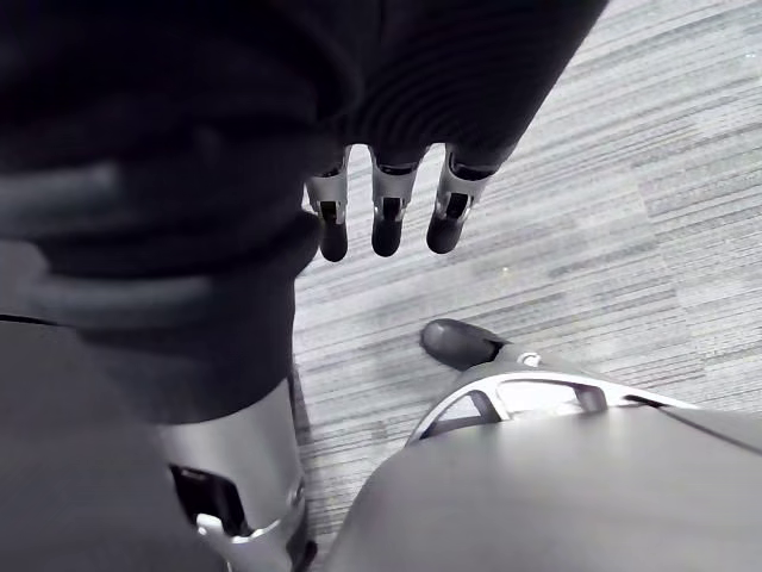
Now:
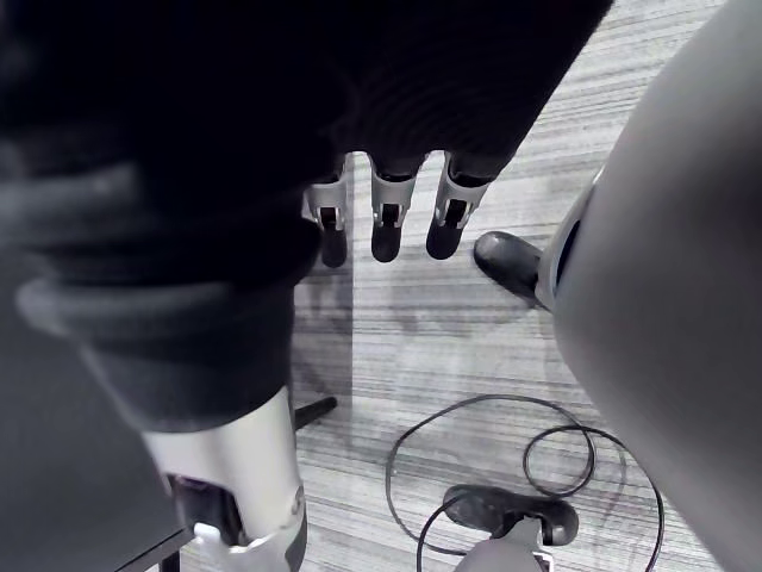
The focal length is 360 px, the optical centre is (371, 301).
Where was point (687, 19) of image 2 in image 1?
[546, 112]
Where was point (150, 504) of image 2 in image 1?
out of view
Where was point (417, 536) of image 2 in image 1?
out of view
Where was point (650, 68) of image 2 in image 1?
[528, 156]
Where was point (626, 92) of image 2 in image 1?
[514, 178]
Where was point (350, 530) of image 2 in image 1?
out of view
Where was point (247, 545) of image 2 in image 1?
on the gripper
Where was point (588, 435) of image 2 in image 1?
hidden
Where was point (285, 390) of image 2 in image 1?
on the gripper
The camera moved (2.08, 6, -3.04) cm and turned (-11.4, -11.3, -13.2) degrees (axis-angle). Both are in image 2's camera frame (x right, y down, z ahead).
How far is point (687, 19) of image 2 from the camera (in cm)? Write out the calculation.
In image 1: (546, 112)
Lens distortion: too large to triangulate
Depth ≈ 43.1 cm
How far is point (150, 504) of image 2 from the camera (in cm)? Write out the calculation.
In image 1: out of view, so can't triangulate
Depth ≈ 32.1 cm
